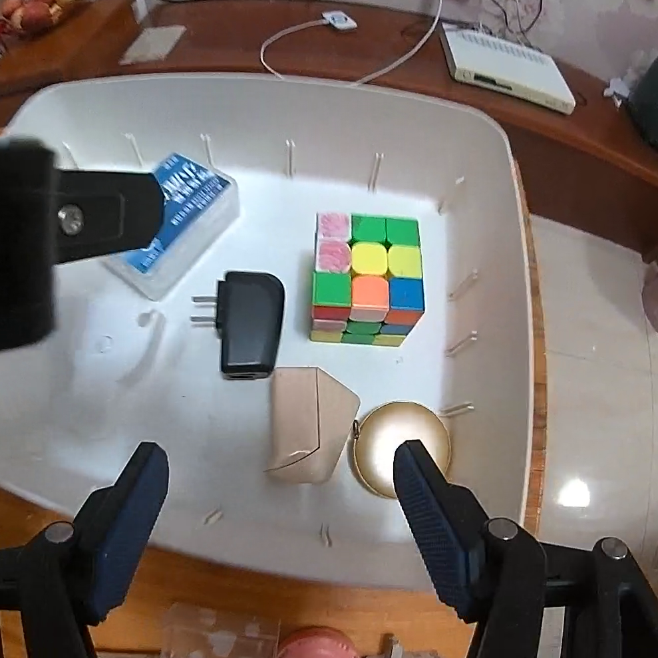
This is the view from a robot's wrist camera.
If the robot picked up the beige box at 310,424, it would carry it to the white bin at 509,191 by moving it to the right in the frame.
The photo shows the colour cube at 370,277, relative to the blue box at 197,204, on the right.
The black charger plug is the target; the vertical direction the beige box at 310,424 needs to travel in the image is up.
